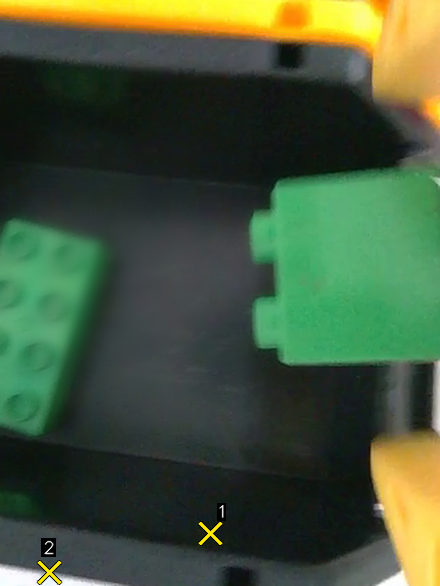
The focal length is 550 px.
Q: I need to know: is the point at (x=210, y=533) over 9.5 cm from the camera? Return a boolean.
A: true
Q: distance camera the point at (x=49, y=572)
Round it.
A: 11 cm
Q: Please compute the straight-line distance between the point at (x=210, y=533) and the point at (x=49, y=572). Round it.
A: 3 cm
